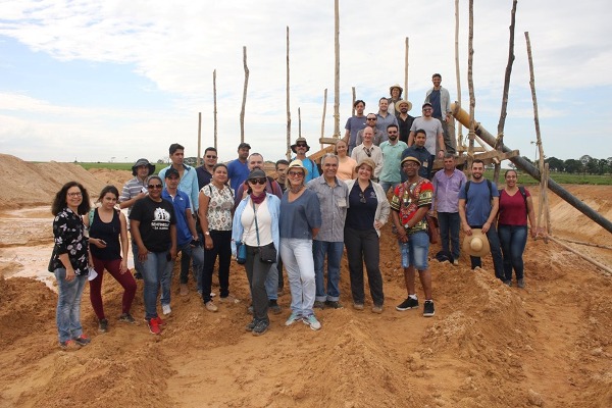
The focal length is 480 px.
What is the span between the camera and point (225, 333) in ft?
17.1

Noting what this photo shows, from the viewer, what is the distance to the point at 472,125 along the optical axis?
9078 millimetres

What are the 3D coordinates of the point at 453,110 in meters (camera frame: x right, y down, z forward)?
(3.11, -1.97, 10.09)

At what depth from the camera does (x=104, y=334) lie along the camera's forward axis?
5.34m

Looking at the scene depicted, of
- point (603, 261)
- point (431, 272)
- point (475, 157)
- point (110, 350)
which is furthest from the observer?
point (603, 261)

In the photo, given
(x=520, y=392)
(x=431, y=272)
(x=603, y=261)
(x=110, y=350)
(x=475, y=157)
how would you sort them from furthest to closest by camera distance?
(x=603, y=261)
(x=475, y=157)
(x=431, y=272)
(x=110, y=350)
(x=520, y=392)

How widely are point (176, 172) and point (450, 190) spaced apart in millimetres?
4080

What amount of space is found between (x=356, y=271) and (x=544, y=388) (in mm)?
2329

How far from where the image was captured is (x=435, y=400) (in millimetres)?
3693

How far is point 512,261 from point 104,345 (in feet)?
18.8

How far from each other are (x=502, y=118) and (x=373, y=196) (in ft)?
16.8

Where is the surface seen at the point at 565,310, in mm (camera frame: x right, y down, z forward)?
(3634, 1492, 6688)

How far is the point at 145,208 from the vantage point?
5.19 metres

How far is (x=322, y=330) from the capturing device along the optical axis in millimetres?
4969

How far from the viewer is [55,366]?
438 cm

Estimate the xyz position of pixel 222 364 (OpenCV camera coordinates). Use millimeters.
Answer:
(-796, 1538, 4574)

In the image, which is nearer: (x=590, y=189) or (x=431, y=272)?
(x=431, y=272)

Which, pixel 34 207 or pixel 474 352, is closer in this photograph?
pixel 474 352

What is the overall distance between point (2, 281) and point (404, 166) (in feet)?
19.9

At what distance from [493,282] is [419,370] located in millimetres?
2971

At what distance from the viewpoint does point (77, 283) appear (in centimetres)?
490

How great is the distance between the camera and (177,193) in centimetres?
571

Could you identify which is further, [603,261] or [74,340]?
[603,261]
